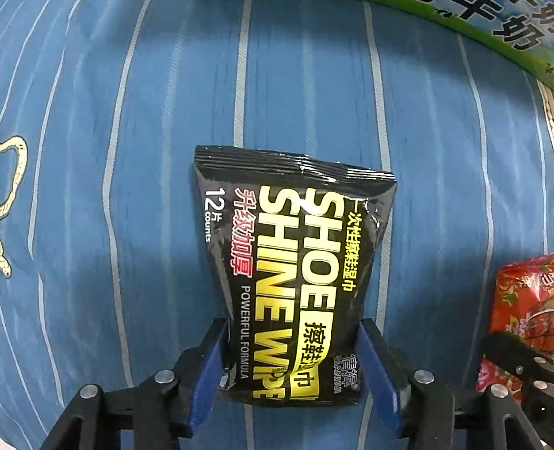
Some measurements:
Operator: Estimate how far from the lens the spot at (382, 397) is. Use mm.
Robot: 67 mm
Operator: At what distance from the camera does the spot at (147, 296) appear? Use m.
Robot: 0.130 m
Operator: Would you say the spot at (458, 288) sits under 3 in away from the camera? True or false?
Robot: False
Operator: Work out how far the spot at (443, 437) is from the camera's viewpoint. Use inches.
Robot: 1.5 in
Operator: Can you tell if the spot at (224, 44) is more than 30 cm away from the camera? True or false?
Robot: False
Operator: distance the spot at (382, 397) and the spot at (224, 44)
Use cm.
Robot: 17.5 cm
